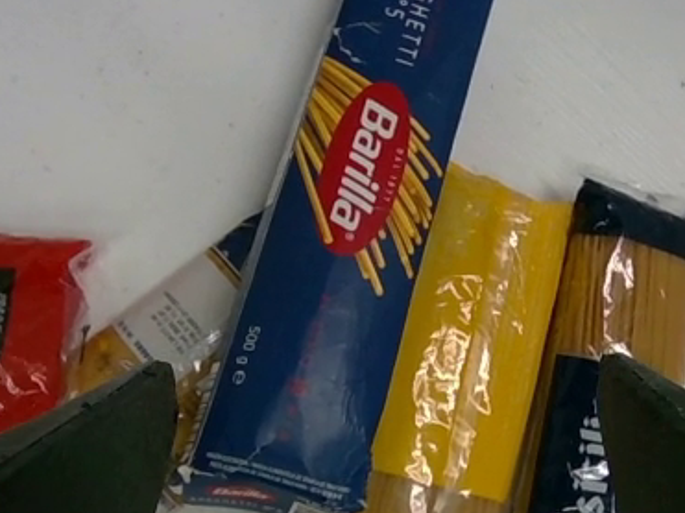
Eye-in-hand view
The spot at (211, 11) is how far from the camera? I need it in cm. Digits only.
37
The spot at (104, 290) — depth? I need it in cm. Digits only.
33
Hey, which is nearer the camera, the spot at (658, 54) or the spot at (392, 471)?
spot at (392, 471)
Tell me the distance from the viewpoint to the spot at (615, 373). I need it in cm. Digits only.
13
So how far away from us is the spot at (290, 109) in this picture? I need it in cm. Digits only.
36
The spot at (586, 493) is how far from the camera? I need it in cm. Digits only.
31
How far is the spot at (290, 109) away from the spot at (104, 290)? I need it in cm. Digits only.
12
